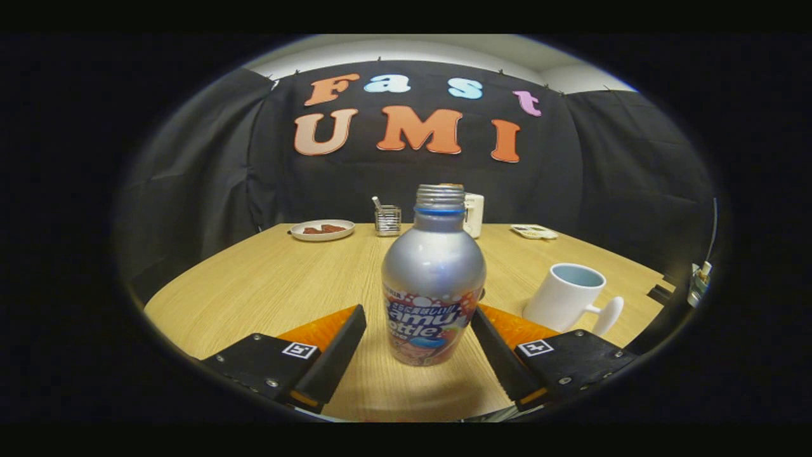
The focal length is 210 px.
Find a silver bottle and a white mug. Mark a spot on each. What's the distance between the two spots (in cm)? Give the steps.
Silver bottle: at (433, 279), depth ≈ 9.8 cm
White mug: at (566, 296), depth ≈ 13.5 cm
Gap across the image ≈ 12.9 cm
Depth gap = 13.5 − 9.8 = 3.7 cm
Straight-line distance = √(gap across the image² + depth gap²) = √(12.9² + 3.7²) = 13.4 cm
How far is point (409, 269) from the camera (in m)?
0.102
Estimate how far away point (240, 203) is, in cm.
66.1
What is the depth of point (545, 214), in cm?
74.3
